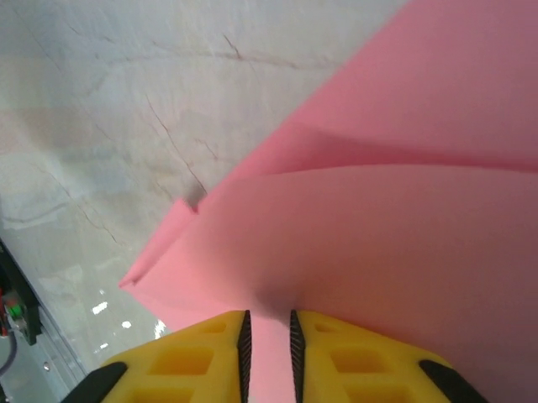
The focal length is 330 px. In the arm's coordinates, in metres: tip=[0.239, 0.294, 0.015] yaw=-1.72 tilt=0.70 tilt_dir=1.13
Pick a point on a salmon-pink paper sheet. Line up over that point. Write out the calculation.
Salmon-pink paper sheet: at (382, 214)
Spot straight below the gripper: (278, 320)
Error right in the picture ≈ 0.027 m
Error up in the picture ≈ 0.037 m
Picture right, in the arm's axes = (cos(yaw), sin(yaw)) = (cos(-1.72), sin(-1.72)) = (-0.149, -0.989)
Picture up, in the arm's axes = (-sin(yaw), cos(yaw)) = (0.989, -0.149)
Move = error right · picture right + error up · picture up = 0.027 · (-0.149, -0.989) + 0.037 · (0.989, -0.149) = (0.033, -0.032) m
Target = tip + move = (0.239, 0.294) + (0.033, -0.032) = (0.272, 0.262) m
Distance to move = √(0.033² + (-0.032)²) = 0.046 m
Lined up before the move (within 0.02 m)? 0.046 ≥ 0.02, so no
